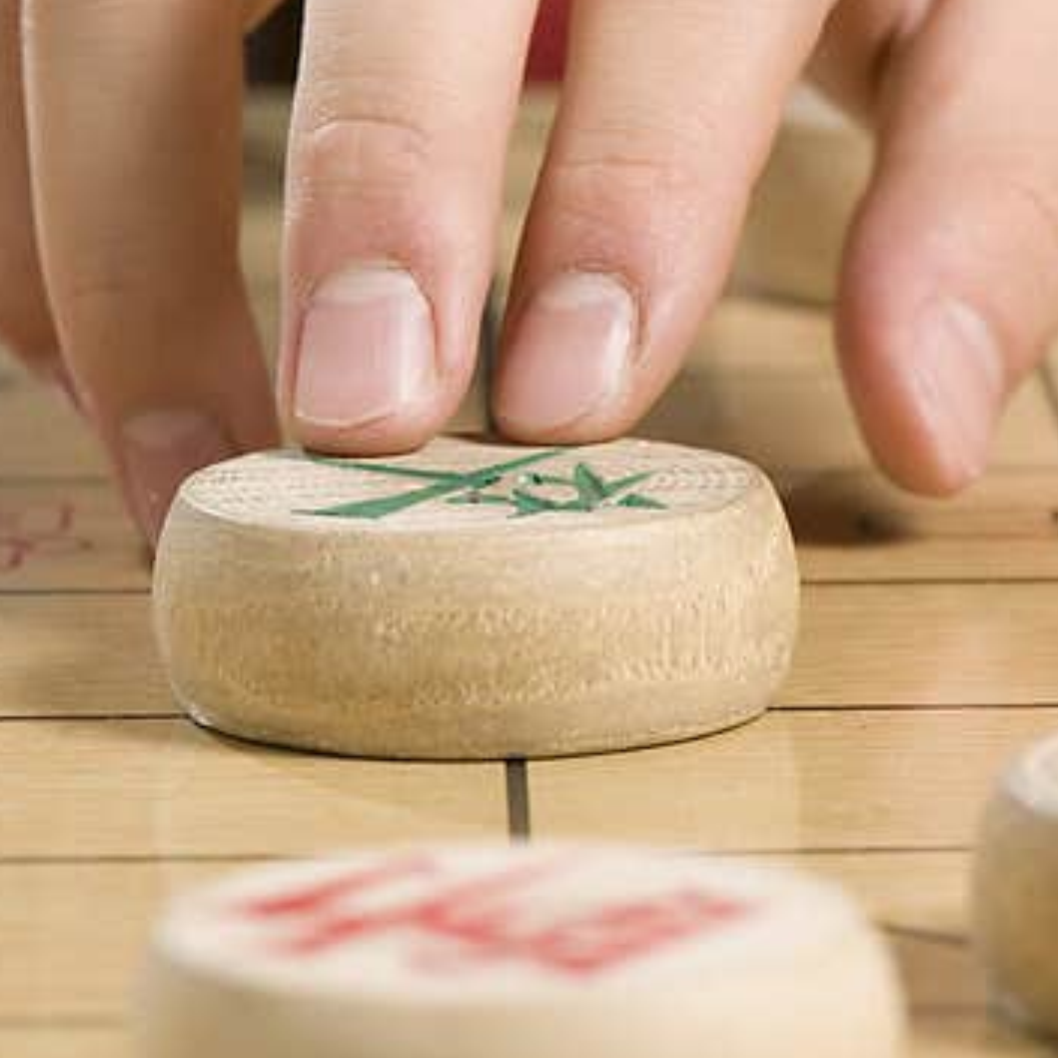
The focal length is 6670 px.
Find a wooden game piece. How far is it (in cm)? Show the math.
Position in the image: (514, 1050)
Edge pixels: (136, 1056), (897, 1044)
Span in pixels = √((897 - 136)² + (1056 - 1044)²) = 761 px
Real span ≈ 4.8 cm
Depth = focal length × real span / span in pixels = 6670 × 4.8 / 761 = 42.1 cm
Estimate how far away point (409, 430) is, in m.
0.529
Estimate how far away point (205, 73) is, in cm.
58.8
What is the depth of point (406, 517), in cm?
51.3
